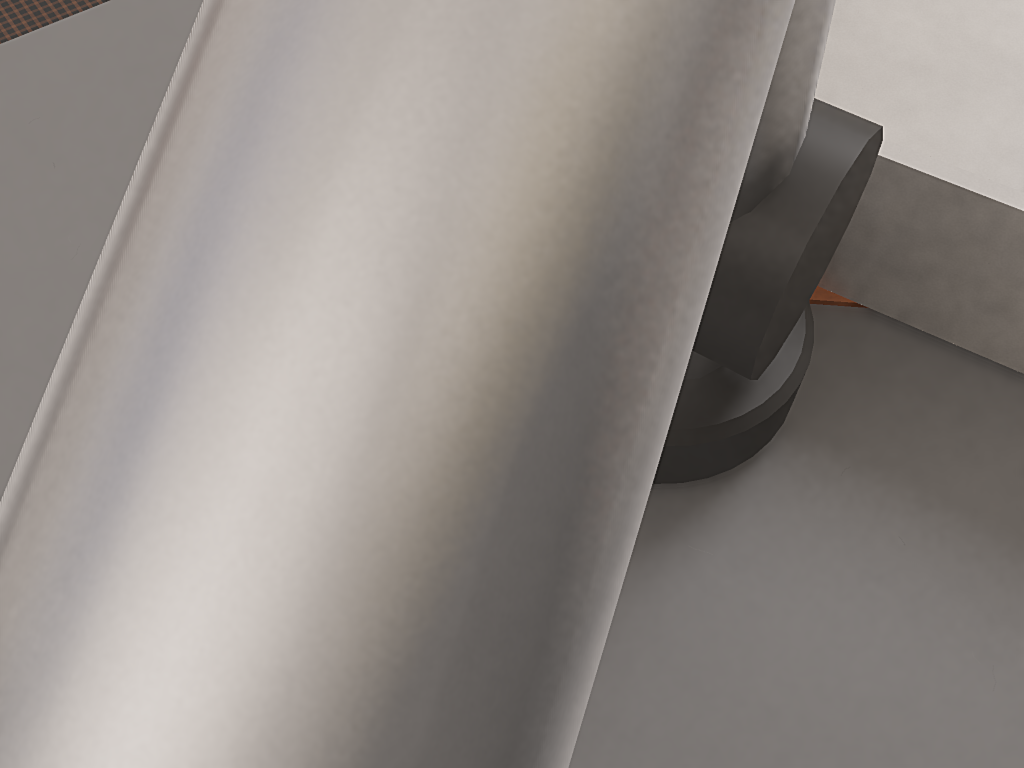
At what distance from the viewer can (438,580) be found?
0.092 m

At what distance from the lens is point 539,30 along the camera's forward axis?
0.322ft

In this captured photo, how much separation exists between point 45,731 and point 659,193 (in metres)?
0.072

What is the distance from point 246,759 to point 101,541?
22mm

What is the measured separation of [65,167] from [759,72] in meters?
0.424

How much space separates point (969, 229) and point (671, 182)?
312mm

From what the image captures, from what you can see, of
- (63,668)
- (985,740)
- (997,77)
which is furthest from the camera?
(997,77)

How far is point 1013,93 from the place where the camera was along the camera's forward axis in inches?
19.64

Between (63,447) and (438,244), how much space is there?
38 mm

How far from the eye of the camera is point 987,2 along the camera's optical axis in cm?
53.4

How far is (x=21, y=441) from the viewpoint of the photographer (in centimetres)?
40.1

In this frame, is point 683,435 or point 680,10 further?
point 683,435

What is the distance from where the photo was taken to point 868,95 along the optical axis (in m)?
0.497

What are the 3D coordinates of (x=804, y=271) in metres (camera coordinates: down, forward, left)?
(-0.033, 0.315, -0.085)

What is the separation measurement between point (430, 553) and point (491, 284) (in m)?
0.024

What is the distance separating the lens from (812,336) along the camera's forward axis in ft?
1.272

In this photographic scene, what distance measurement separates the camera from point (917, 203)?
1.259 ft

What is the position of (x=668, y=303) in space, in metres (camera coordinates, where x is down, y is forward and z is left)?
(-0.008, 0.107, -0.015)

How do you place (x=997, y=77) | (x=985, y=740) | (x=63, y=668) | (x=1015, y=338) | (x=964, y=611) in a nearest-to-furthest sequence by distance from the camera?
(x=63, y=668) → (x=985, y=740) → (x=964, y=611) → (x=1015, y=338) → (x=997, y=77)

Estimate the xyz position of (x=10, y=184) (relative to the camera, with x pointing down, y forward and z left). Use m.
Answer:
(-0.086, 0.471, 0.217)

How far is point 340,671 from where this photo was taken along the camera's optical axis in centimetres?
8.8

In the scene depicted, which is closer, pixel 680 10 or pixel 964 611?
pixel 680 10

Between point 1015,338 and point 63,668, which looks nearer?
point 63,668
